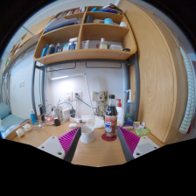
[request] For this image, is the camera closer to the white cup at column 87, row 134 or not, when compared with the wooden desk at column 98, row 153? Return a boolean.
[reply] False
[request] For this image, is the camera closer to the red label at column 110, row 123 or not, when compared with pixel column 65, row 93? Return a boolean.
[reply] True
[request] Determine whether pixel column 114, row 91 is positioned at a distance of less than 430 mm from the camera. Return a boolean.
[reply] False
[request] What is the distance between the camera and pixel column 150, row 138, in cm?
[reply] 30.4 cm
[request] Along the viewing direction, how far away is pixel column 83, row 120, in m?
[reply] 0.595 m
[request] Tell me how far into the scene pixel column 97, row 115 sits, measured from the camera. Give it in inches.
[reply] 24.5 in
